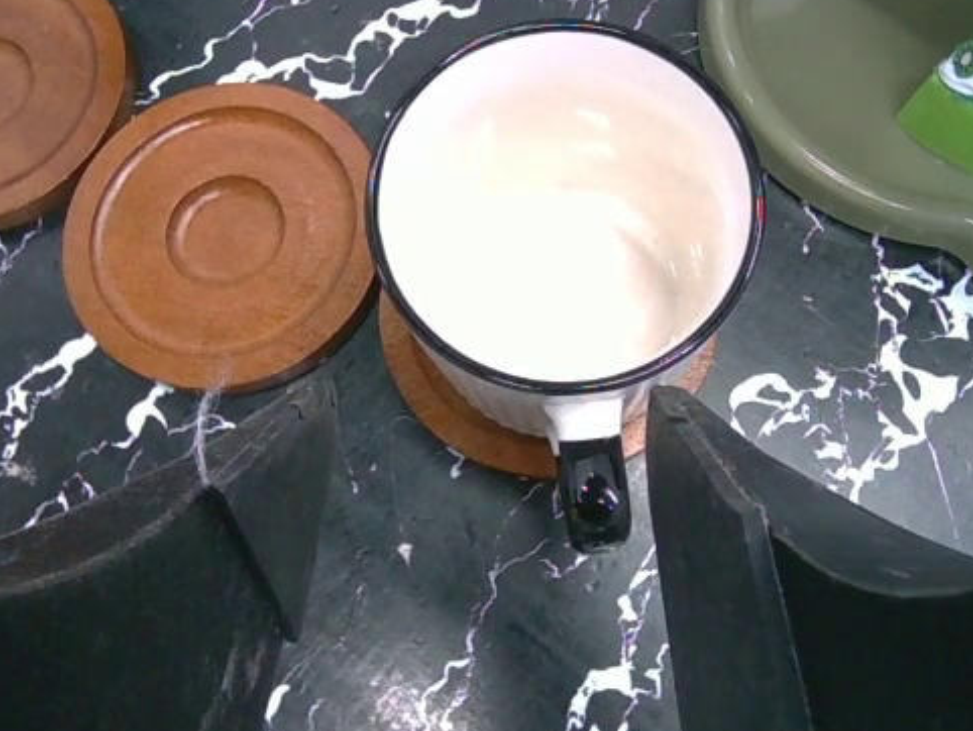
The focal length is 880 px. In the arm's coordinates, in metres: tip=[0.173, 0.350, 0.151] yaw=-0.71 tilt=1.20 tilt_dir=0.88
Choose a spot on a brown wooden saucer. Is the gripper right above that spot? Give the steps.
Brown wooden saucer: at (461, 429)
Going straight down, the gripper lands at: (525, 492)
Gap right in the picture ≈ -0.019 m
Gap up in the picture ≈ 0.018 m
Picture right, in the arm's axes = (cos(yaw), sin(yaw)) = (cos(-0.71), sin(-0.71)) = (0.758, -0.652)
Picture up, in the arm's axes = (-sin(yaw), cos(yaw)) = (0.652, 0.758)
Move = gap right * picture right + gap up * picture up = -0.019 * (0.758, -0.652) + 0.018 * (0.652, 0.758) = (-0.003, 0.026) m
New position = tip + move = (0.173, 0.350) + (-0.003, 0.026) = (0.170, 0.376) m
Length of the move = sqrt((-0.003)^2 + 0.026^2) = 0.026 m
Lined up (within 0.02 m)? 0.026 >= 0.02, so no
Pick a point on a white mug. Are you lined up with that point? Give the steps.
White mug: at (568, 217)
Going straight down, the gripper lands at: (525, 492)
Gap right in the picture ≈ 0.015 m
Gap up in the picture ≈ 0.049 m
Picture right, in the arm's axes = (cos(yaw), sin(yaw)) = (cos(-0.71), sin(-0.71)) = (0.758, -0.652)
Picture up, in the arm's axes = (-sin(yaw), cos(yaw)) = (0.652, 0.758)
Move = gap right * picture right + gap up * picture up = 0.015 * (0.758, -0.652) + 0.049 * (0.652, 0.758) = (0.043, 0.027) m
New position = tip + move = (0.173, 0.350) + (0.043, 0.027) = (0.216, 0.377) m
Length of the move = sqrt(0.043^2 + 0.027^2) = 0.051 m
Lined up (within 0.02 m)? 0.051 >= 0.02, so no
